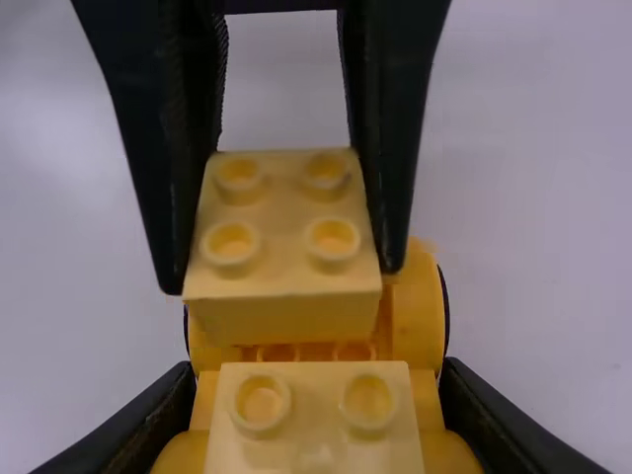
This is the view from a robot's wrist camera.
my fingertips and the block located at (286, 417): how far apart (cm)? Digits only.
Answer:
3.7
